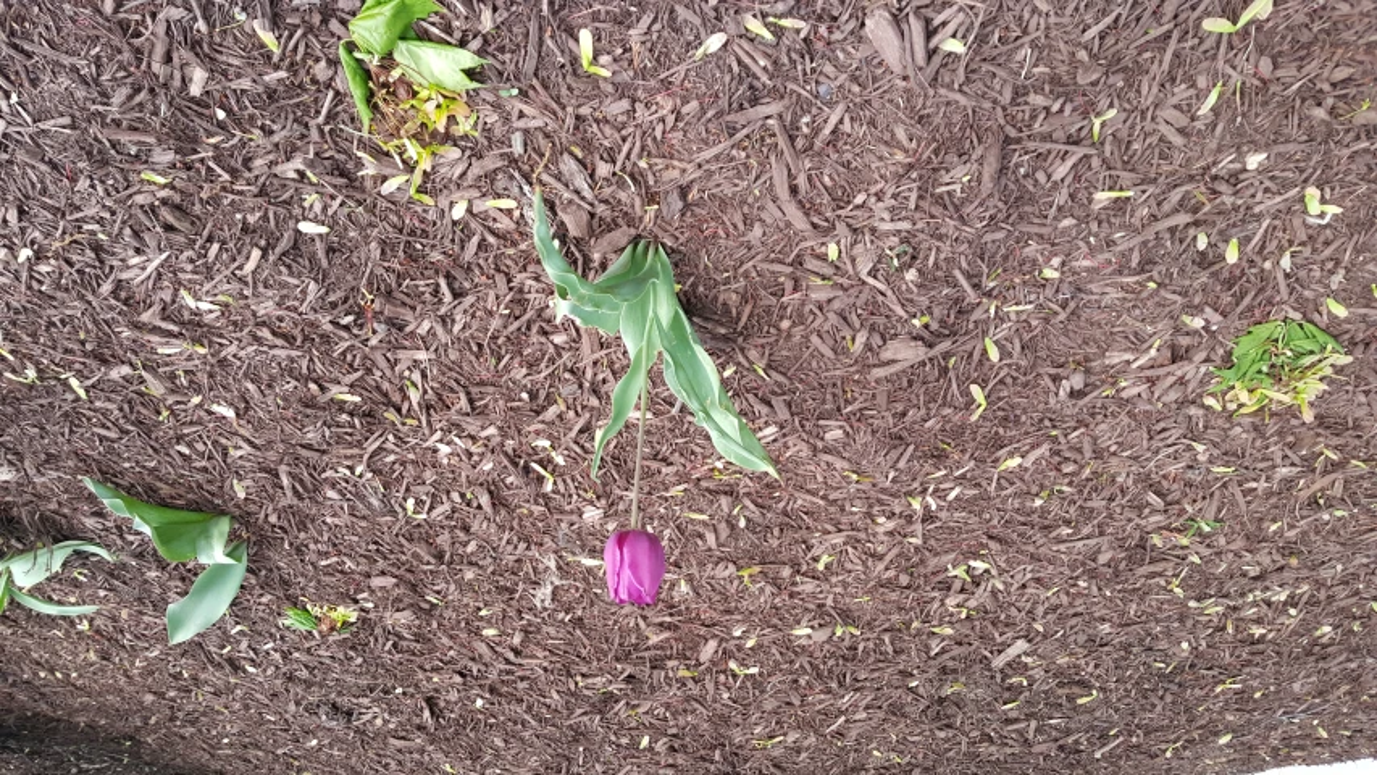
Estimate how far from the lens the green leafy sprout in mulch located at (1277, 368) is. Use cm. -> 74.6 centimetres
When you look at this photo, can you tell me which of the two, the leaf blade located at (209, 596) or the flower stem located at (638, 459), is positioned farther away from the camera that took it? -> the leaf blade
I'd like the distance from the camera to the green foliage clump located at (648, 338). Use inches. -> 24.4 inches
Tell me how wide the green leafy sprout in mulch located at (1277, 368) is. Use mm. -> 113 millimetres
